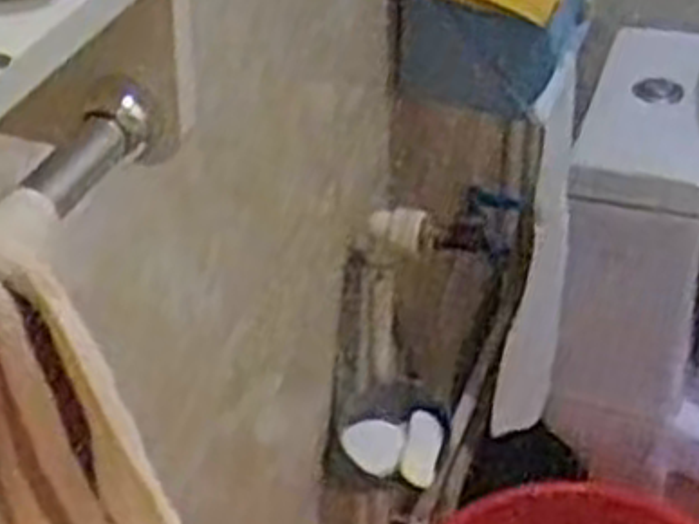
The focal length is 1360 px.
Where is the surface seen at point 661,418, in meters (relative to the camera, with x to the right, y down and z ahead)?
(0.349, 0.174, 1.514)

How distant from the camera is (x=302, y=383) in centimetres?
112.4

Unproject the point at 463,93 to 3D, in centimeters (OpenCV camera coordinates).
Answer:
(9.7, -14.4, 115.1)

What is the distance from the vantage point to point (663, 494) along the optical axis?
5.114ft

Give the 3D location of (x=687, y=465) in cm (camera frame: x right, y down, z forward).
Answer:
(38.4, 23.0, 154.0)

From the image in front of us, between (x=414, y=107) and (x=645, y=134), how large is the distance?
0.42 metres

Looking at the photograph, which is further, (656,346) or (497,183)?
(656,346)

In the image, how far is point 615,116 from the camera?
1.46 metres

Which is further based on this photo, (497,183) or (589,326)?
(589,326)

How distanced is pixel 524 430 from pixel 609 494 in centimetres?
14.2

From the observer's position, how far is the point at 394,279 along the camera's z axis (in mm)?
1139

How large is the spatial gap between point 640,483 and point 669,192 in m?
0.36

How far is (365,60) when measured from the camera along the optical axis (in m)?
1.12

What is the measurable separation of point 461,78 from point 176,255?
0.38 meters

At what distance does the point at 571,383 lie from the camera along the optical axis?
1.48 metres

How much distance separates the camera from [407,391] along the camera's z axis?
3.907 feet

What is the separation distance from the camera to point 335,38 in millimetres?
1083

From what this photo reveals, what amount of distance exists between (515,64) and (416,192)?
0.18m

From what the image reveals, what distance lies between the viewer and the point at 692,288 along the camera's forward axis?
4.759ft

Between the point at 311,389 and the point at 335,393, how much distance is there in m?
0.03
